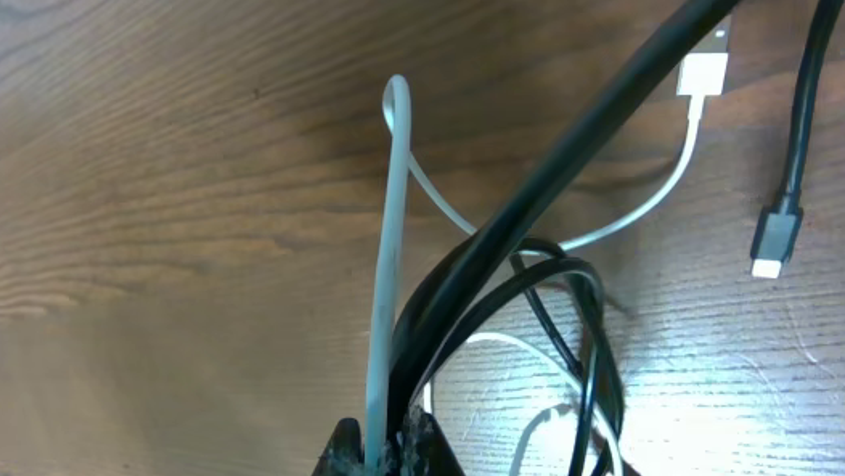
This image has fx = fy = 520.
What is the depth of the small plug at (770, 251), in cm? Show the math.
Physical size ≈ 2.4 cm
Endpoints: (763, 277), (783, 211)
Size in pixels = √((783 − 763)² + (277 − 211)²) = 69 px
Depth = focal length × physical size ÷ size in pixels = 520 × 2.4 ÷ 69 = 18.1 cm
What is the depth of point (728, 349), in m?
0.200
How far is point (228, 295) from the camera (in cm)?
34.4
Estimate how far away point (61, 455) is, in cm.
53.2
